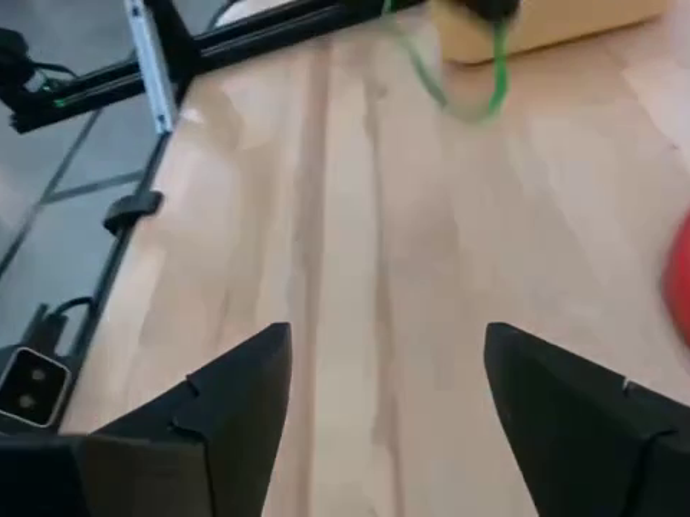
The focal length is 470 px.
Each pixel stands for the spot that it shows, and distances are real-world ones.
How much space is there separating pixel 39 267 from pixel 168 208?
1.78m

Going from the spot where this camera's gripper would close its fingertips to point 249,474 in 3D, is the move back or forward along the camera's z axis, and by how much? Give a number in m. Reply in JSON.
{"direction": "back", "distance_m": 0.033}

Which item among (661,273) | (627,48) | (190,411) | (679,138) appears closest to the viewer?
(190,411)

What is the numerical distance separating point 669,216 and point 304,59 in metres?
0.39

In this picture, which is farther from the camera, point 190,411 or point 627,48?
point 627,48

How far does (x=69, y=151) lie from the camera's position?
7.982ft

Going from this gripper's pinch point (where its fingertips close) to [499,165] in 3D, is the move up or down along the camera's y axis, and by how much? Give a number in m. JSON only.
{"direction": "up", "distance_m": 0.084}

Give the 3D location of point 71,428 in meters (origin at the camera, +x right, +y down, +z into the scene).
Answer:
(-0.180, 0.112, 0.303)

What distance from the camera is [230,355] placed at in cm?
8.6

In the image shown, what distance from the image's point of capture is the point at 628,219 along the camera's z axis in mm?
271

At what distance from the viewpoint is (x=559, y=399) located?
0.249ft

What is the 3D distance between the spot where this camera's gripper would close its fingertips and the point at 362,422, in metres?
0.15

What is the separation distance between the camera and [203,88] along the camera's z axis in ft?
1.80

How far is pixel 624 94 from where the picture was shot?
1.092 feet

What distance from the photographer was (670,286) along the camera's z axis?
0.23 m

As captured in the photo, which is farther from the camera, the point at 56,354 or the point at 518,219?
the point at 56,354

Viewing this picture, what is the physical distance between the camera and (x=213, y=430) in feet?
0.20

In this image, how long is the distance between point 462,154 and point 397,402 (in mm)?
192

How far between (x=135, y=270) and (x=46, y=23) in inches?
156.53

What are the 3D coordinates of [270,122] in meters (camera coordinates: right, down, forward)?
(-0.072, -0.132, 0.456)

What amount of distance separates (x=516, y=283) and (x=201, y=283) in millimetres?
220

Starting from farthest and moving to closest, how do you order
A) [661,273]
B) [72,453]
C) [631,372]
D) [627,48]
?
1. [627,48]
2. [661,273]
3. [631,372]
4. [72,453]

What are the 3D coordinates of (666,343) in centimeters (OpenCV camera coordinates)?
(15.4, 4.1, 22.4)

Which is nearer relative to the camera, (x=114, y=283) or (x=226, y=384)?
(x=226, y=384)

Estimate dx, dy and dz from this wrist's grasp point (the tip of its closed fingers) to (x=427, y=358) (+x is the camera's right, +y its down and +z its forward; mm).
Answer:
(36, 36, 148)

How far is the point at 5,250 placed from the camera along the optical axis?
79.32 inches

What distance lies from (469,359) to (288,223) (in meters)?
0.17
